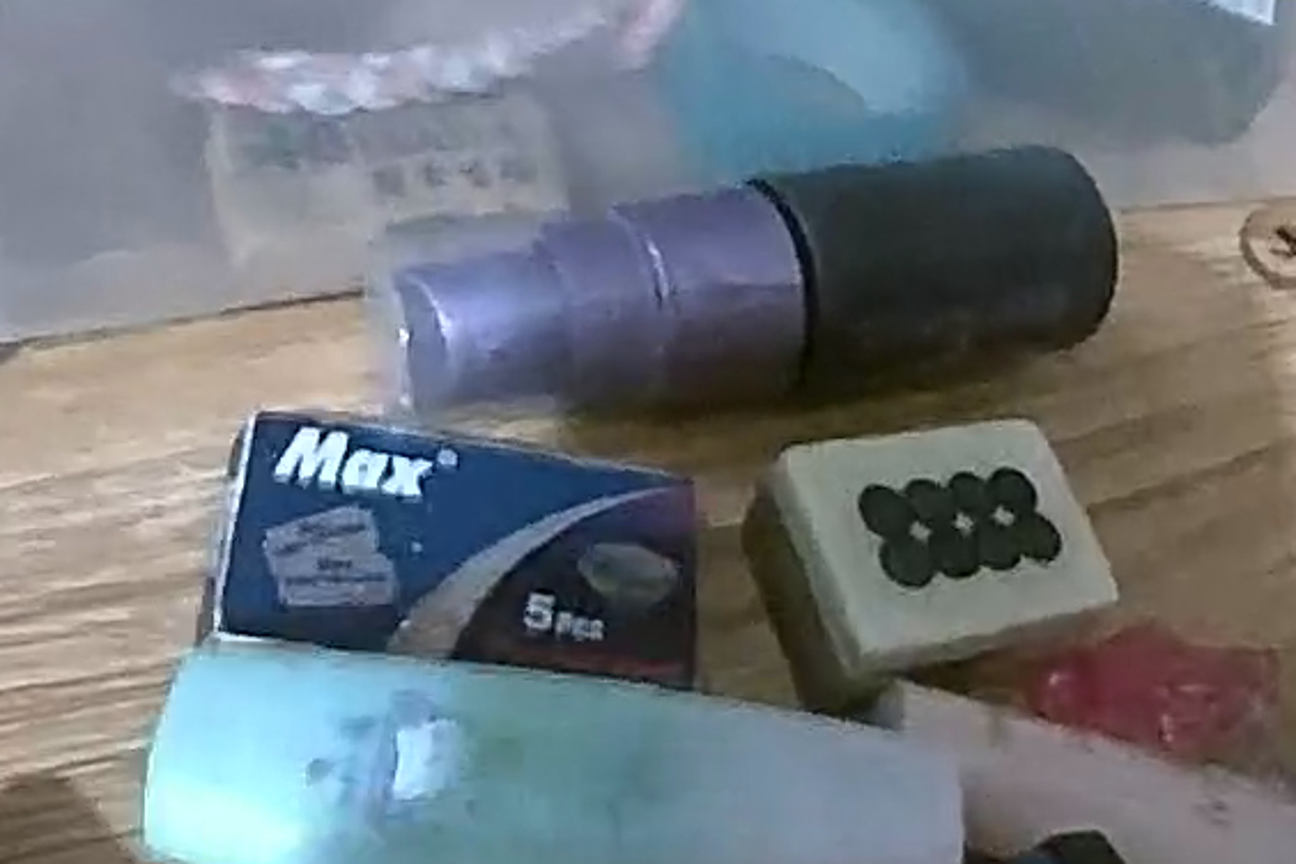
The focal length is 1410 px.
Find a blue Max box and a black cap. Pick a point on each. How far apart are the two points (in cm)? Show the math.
Blue Max box: at (449, 548), depth ≈ 14.0 cm
Black cap: at (957, 267), depth ≈ 15.3 cm
Difference across the image ≈ 6.5 cm
Depth difference = 15.3 − 14.0 = 1.3 cm
Distance = √(difference across the image² + depth difference²) = √(6.5² + 1.3²) = 6.6 cm
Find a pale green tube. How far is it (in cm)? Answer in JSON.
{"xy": [543, 828], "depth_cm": 11.5}
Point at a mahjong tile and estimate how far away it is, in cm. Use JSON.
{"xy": [934, 559], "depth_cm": 13.9}
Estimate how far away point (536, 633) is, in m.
0.14
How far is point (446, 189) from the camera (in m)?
0.15
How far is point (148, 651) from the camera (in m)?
0.14
